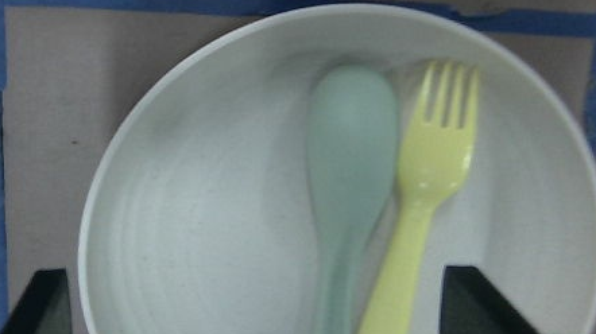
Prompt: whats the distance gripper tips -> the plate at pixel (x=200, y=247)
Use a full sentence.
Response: Right now, the plate at pixel (x=200, y=247) is 10.2 cm from the gripper tips.

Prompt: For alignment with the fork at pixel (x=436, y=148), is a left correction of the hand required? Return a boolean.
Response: false

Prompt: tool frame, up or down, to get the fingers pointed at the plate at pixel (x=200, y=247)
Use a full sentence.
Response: In the gripper's frame, the vertical direction toward the plate at pixel (x=200, y=247) is down.

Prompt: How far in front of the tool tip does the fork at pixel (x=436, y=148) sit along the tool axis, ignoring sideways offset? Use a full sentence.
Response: Along the tool axis, the fork at pixel (x=436, y=148) sits beyond the tool tip by 8.1 cm.

